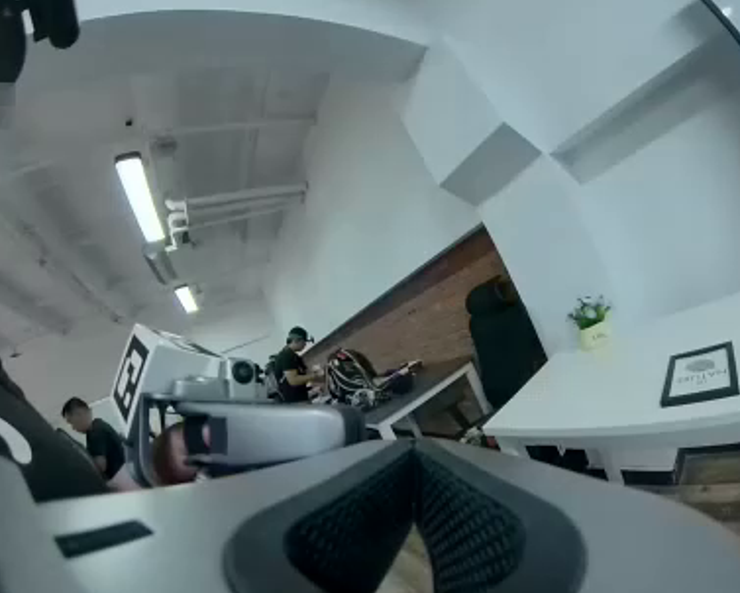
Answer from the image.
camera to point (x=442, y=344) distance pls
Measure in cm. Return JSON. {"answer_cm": 218.7}
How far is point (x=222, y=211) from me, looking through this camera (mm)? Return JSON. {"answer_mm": 2763}
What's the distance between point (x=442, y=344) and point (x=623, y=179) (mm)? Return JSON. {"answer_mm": 1629}
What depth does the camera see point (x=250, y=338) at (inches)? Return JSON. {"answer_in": 218.5}
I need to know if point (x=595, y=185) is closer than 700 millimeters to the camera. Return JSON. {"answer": false}
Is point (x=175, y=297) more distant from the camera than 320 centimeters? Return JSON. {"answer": true}
